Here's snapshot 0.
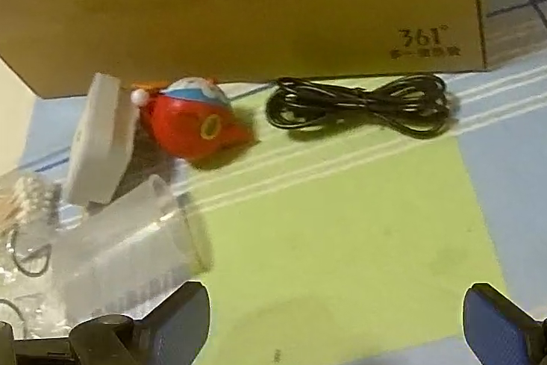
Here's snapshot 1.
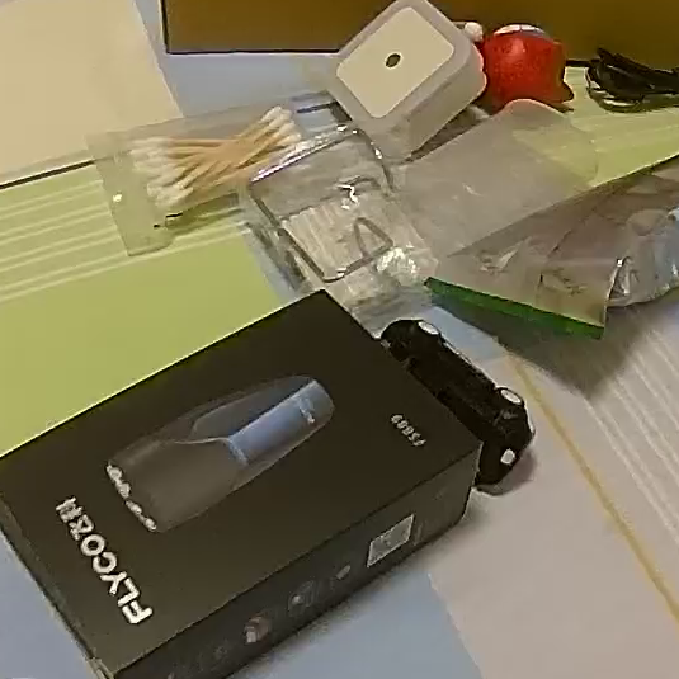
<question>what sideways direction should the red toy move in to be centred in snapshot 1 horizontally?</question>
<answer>left</answer>
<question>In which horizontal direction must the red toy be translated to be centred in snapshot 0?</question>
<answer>right</answer>
